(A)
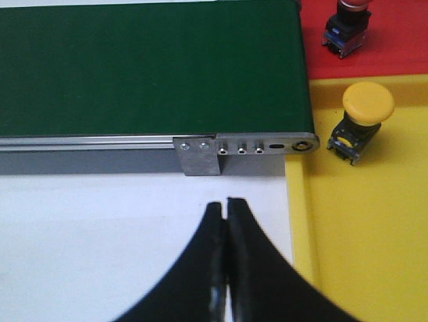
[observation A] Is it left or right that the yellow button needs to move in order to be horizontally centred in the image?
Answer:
Left.
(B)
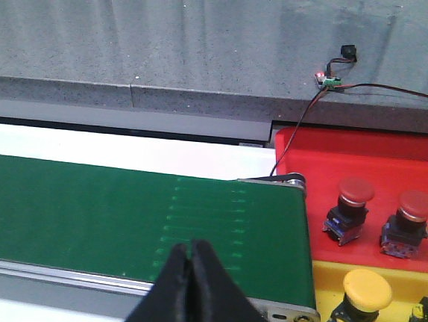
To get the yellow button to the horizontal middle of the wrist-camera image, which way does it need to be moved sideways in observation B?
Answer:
Left.
